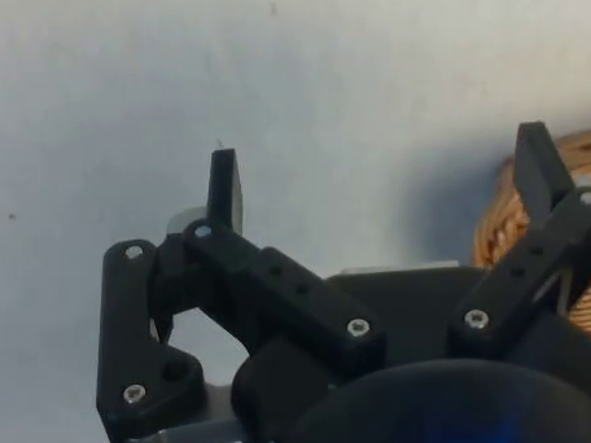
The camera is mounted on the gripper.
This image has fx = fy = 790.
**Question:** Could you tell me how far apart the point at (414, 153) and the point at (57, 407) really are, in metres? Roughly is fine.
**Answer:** about 0.27 m

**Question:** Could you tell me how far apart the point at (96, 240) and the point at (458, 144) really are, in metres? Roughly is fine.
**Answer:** about 0.19 m

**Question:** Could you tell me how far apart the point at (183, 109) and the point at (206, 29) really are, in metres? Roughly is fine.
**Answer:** about 0.04 m

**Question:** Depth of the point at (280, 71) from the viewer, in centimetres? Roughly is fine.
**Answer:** about 36 cm

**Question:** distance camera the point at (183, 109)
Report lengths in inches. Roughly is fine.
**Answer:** about 14 in

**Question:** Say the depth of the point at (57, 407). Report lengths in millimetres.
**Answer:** about 485 mm

